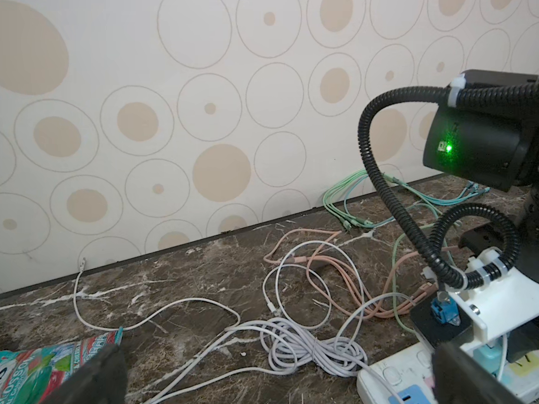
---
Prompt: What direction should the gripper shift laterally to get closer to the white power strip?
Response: right

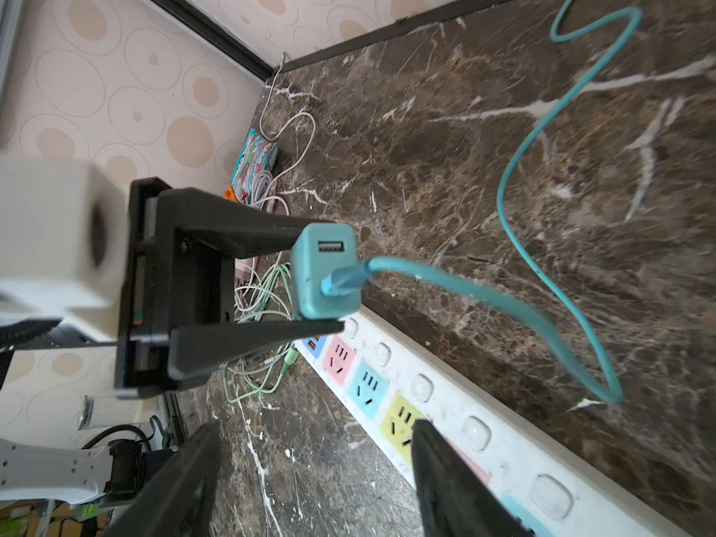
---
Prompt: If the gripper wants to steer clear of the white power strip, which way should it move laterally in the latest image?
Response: left

